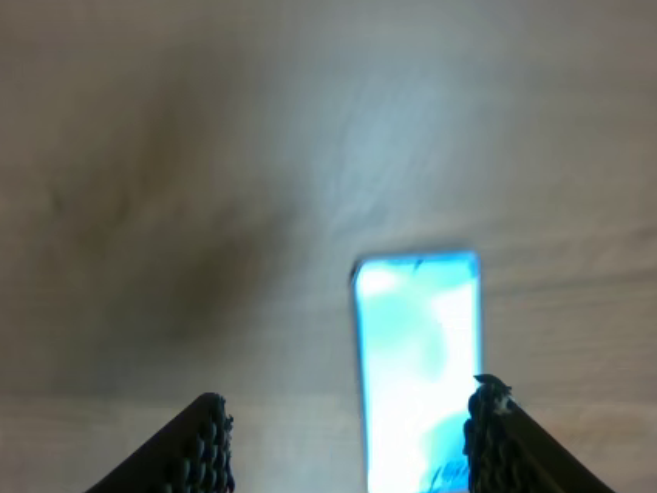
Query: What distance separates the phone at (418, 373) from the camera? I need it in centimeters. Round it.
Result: Approximately 31 cm.
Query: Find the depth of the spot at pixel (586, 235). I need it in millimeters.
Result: That's 311 mm.
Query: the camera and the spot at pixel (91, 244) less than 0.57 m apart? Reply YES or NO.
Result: YES.
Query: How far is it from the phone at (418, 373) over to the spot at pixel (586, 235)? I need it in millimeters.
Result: 136 mm or so.
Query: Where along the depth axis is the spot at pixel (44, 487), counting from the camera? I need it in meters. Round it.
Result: 0.30 m, roughly.
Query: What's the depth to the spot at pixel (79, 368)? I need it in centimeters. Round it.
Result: It's 29 cm away.
